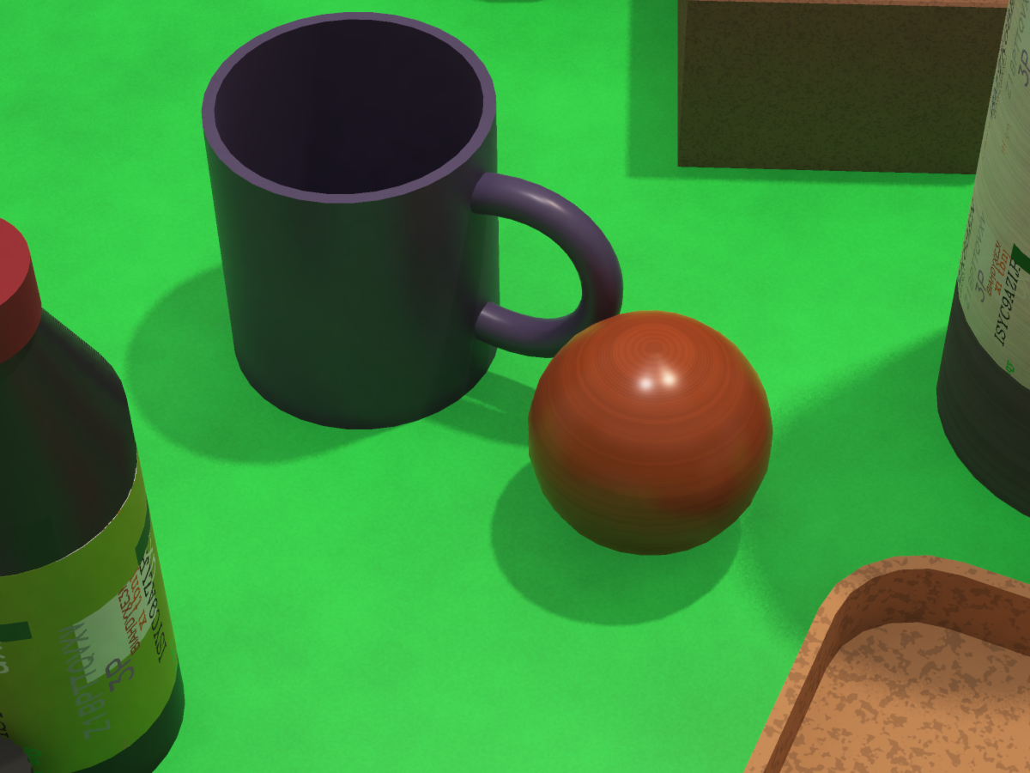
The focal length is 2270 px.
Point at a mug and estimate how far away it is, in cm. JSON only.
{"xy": [383, 261], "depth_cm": 52.4}
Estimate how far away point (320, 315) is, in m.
0.537
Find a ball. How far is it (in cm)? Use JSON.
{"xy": [650, 433], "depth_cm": 49.8}
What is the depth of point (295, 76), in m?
0.563
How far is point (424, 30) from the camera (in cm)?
55.2
